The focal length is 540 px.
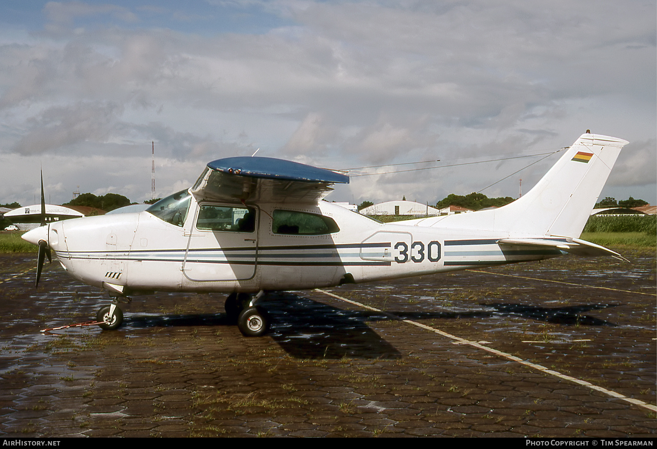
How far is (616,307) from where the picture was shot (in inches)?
445

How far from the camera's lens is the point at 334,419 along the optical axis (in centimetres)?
482

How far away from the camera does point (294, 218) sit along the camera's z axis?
9016 millimetres

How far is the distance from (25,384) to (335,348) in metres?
3.86

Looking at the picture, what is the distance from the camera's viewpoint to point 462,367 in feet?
21.9

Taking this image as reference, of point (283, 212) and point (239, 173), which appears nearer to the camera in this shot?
point (239, 173)

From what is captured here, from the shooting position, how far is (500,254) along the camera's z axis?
9789 millimetres

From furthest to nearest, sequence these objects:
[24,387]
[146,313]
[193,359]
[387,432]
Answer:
[146,313] > [193,359] > [24,387] > [387,432]

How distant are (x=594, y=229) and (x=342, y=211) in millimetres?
41961

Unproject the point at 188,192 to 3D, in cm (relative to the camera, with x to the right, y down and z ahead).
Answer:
(-231, -53, 888)

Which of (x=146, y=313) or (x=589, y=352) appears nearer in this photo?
(x=589, y=352)

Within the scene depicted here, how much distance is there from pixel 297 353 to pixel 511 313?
17.2 feet

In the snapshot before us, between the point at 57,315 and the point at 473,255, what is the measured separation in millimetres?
7884

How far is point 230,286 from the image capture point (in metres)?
8.84

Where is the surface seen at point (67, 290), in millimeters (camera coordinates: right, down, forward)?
(-6937, 1765, 14375)

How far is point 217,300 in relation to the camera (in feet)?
41.2

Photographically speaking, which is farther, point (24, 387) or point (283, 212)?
point (283, 212)

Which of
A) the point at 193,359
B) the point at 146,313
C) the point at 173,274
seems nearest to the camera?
the point at 193,359

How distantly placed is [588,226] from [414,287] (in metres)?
35.1

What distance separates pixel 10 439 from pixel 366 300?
29.6ft

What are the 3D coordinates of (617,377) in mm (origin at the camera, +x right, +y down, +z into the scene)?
(3343, 1769, 6246)

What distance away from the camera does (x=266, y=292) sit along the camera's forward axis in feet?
30.8

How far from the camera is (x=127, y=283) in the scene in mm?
8602
